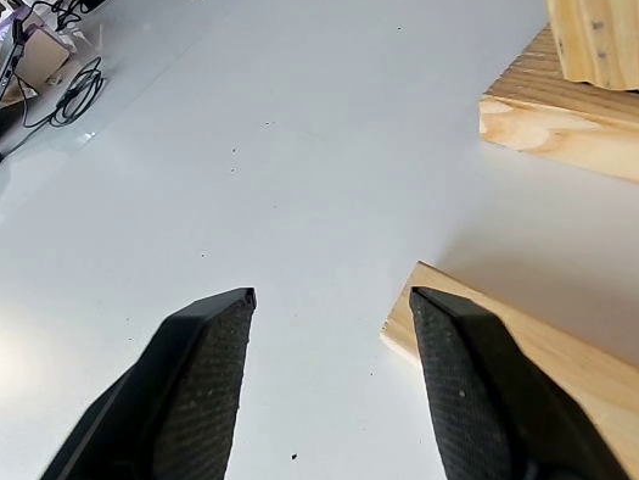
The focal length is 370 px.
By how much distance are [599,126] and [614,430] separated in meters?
0.11

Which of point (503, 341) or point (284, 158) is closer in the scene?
point (503, 341)

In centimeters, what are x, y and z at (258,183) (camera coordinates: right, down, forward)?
(-4.1, -3.8, 25.5)

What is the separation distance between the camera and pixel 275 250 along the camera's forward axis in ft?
0.70

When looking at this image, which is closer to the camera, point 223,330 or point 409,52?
point 223,330

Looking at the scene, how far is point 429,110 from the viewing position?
0.734 ft

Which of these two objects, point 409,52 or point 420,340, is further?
point 409,52

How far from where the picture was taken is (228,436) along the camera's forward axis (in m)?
0.08

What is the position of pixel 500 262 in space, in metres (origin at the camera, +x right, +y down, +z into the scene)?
(0.075, 0.010, 0.152)

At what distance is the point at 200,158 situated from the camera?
30.6 cm

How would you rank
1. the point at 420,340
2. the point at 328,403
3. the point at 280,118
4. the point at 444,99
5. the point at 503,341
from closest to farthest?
the point at 503,341
the point at 420,340
the point at 328,403
the point at 444,99
the point at 280,118

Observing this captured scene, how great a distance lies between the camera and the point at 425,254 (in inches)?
6.69

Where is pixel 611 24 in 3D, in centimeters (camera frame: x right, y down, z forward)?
(9.3, -6.8, 12.3)

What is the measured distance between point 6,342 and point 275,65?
1.023ft

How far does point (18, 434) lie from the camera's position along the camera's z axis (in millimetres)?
217

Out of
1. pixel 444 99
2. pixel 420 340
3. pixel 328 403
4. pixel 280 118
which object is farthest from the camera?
pixel 280 118

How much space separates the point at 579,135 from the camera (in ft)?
0.50

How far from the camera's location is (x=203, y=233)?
251mm

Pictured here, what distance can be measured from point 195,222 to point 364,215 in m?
0.13

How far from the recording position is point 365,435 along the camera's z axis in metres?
0.14

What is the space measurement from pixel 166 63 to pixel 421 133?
37.6cm

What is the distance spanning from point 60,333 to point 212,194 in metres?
0.14

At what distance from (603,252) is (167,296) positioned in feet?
0.73
